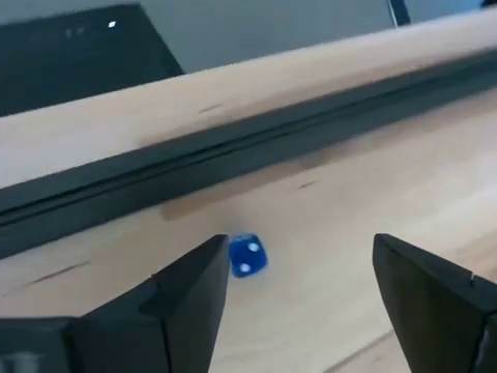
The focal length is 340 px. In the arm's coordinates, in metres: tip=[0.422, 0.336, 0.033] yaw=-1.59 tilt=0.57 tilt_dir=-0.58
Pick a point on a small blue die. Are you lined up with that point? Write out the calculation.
Small blue die: at (249, 260)
Spot straight below the gripper: (275, 244)
Error right in the image: about -0.012 m
Error up in the image: about -0.006 m
Image right, in the arm's axes = (cos(yaw), sin(yaw)) = (cos(-1.59), sin(-1.59)) = (-0.019, -1.000)
Image up, in the arm's axes = (-sin(yaw), cos(yaw)) = (1.000, -0.019)
Move = error right * image right + error up * image up = -0.012 * (-0.019, -1.000) + (-0.006) * (1.000, -0.019) = (-0.006, 0.012) m
Target = tip + move = (0.422, 0.336) + (-0.006, 0.012) = (0.416, 0.348) m
Distance to move = sqrt((-0.006)^2 + 0.012^2) = 0.013 m
Lined up (within 0.02 m)? 0.013 < 0.02, so yes
